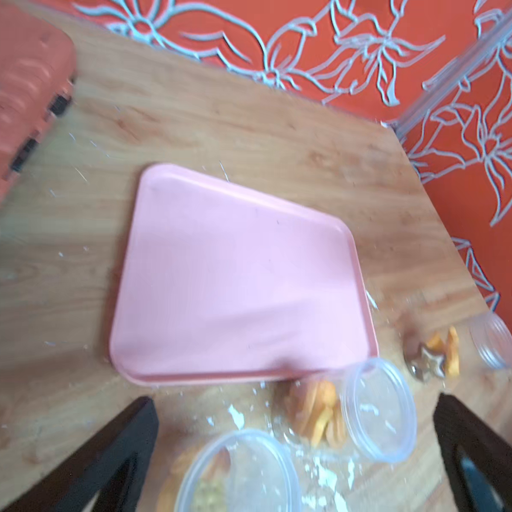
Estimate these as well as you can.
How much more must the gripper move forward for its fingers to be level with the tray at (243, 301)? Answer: 0.197 meters
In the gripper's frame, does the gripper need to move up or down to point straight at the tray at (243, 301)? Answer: down
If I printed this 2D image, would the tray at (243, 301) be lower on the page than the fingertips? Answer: no
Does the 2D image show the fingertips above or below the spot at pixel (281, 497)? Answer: above
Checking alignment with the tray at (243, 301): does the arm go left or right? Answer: left
